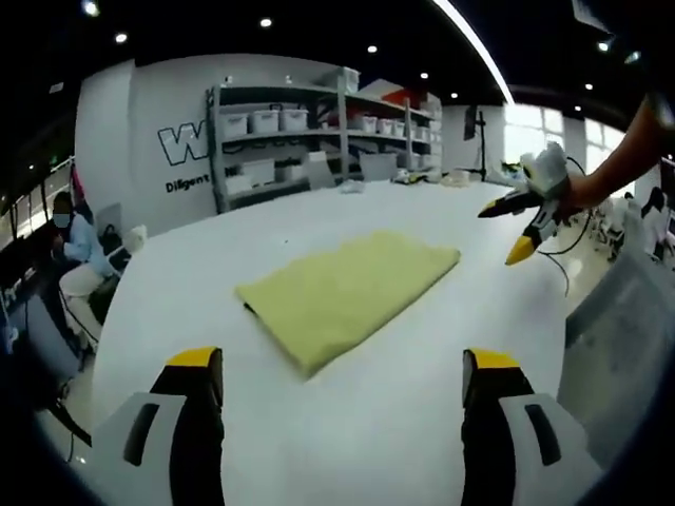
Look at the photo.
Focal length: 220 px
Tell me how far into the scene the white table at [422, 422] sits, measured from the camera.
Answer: Close to 0.14 meters.
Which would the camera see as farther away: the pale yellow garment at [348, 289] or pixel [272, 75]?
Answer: Pixel [272, 75] is farther.
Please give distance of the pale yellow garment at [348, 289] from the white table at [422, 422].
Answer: I'd say 0.22 meters.
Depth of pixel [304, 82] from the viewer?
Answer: Depth: 2.55 meters.
